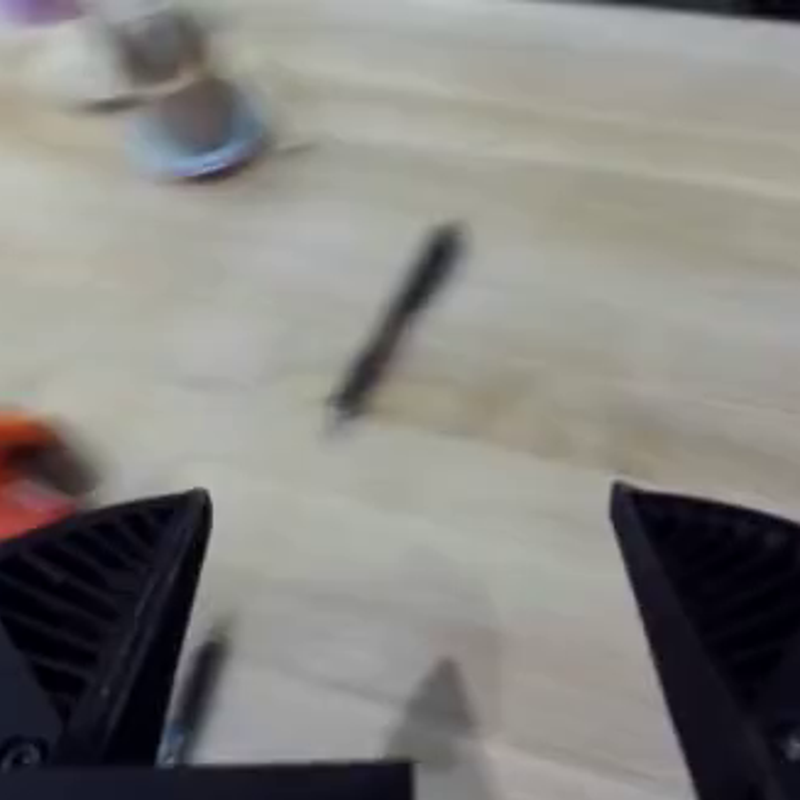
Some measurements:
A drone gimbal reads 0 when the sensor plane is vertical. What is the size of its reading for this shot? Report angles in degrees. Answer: 63°
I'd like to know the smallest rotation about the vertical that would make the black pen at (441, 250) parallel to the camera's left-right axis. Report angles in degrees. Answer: 60°
